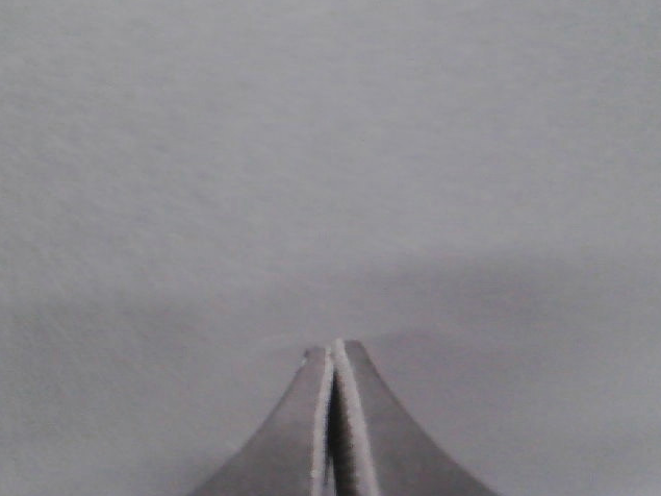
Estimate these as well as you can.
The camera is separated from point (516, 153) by 16.5 cm.
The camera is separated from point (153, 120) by 15.7 cm.
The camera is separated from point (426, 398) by 17.1 cm.
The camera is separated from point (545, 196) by 16.6 cm.
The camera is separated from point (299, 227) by 16.2 cm.
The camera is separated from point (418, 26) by 16.1 cm.
